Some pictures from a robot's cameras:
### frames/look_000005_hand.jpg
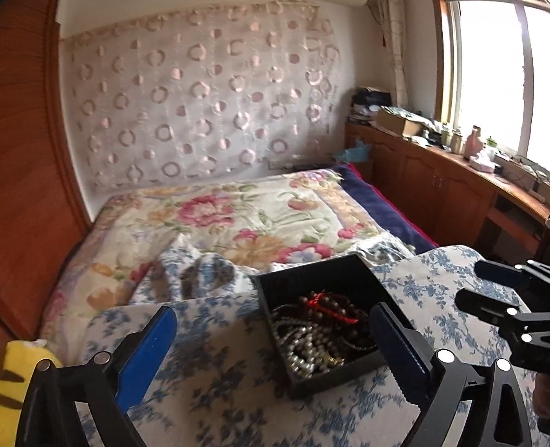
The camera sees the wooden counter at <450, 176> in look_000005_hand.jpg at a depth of 112 centimetres.
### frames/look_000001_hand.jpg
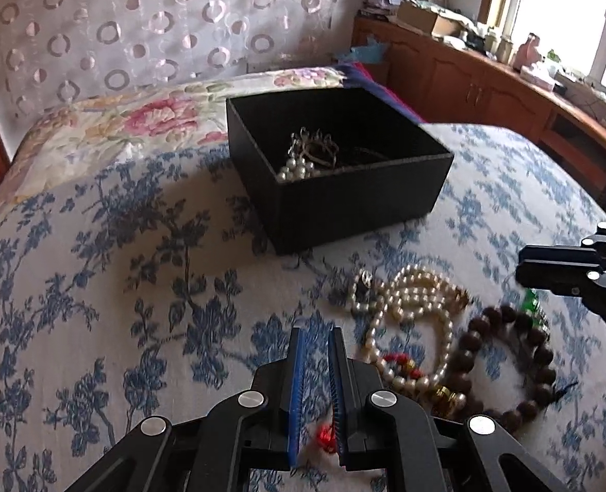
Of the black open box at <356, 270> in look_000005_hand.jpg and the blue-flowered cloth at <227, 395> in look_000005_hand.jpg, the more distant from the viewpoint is the black open box.
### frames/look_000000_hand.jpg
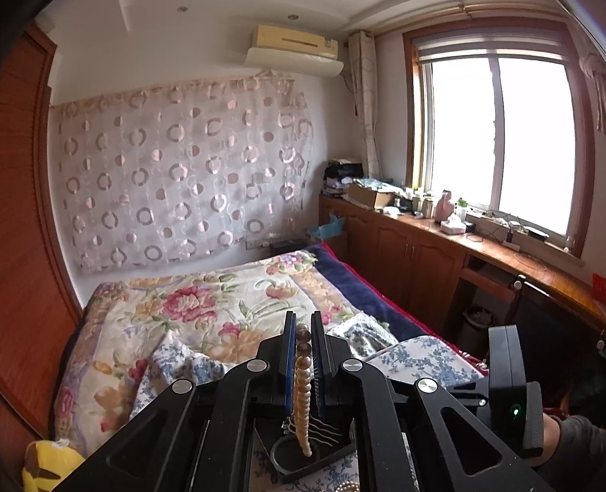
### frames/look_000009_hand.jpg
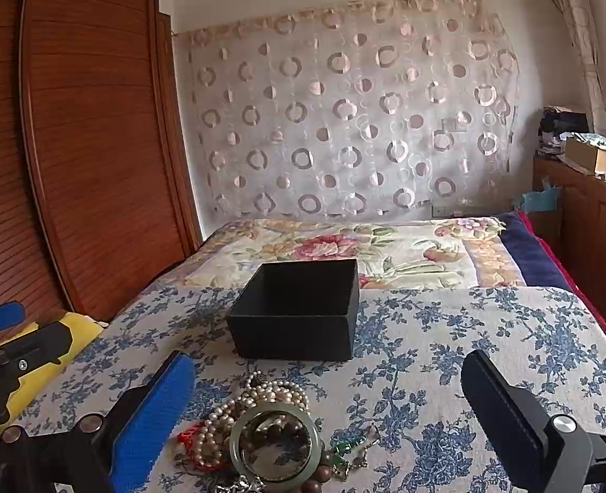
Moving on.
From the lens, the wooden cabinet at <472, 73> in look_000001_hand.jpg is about 119 centimetres away.
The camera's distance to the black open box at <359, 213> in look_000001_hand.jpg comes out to 20 centimetres.
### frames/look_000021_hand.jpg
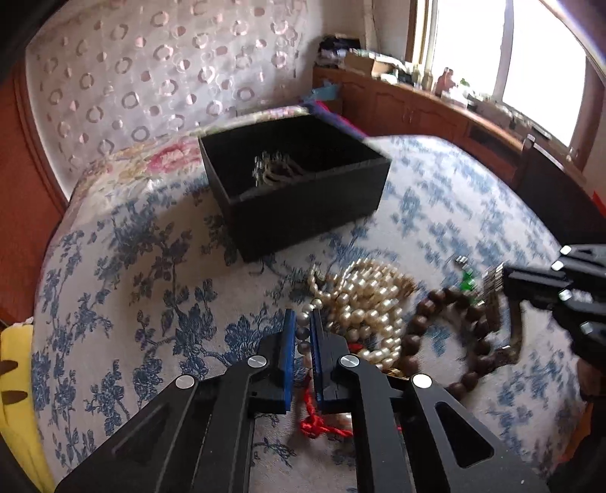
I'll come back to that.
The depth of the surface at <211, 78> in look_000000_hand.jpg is 151 centimetres.
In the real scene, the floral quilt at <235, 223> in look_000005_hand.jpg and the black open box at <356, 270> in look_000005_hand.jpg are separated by 76 centimetres, point to point.
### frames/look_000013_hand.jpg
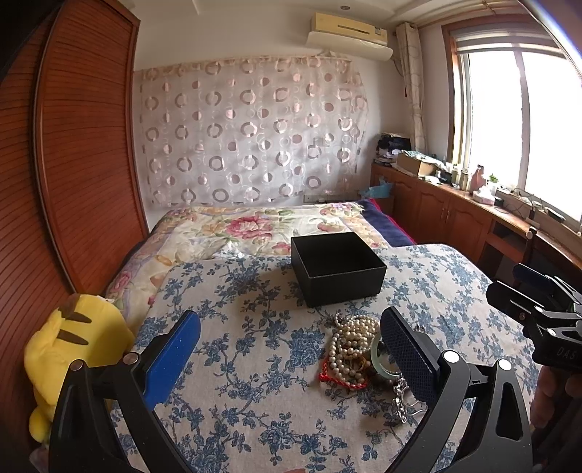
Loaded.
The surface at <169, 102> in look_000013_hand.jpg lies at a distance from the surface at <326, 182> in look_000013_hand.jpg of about 178 centimetres.
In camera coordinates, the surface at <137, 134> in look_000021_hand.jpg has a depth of 132 centimetres.
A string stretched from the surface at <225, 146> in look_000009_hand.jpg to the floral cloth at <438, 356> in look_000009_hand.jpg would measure 226 centimetres.
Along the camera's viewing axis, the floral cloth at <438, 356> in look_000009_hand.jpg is 30 centimetres out.
